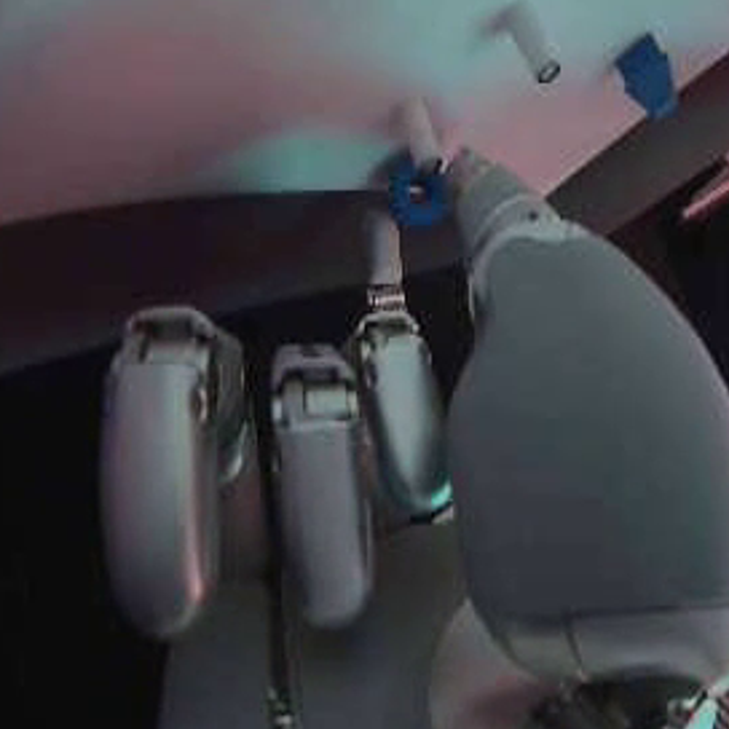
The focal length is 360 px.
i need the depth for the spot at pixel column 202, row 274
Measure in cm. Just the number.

15.0

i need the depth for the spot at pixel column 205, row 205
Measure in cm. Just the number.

10.9

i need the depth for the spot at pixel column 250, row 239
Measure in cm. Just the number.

14.2

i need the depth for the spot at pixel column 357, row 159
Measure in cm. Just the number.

11.8

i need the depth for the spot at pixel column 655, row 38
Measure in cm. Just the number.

8.8

